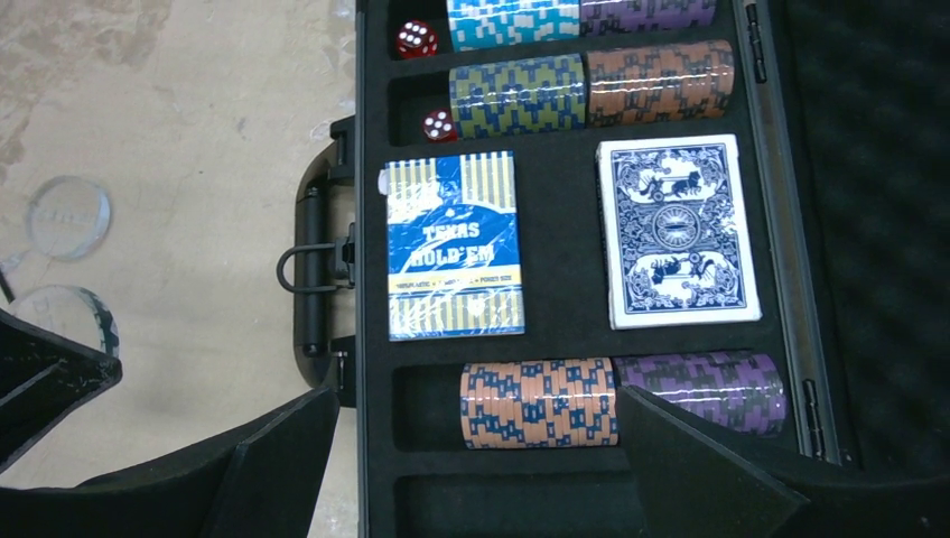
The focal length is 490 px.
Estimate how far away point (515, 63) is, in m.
0.243
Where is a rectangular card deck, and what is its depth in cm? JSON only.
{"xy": [681, 275], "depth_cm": 22.4}
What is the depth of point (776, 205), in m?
0.230
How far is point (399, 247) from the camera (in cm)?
24.1
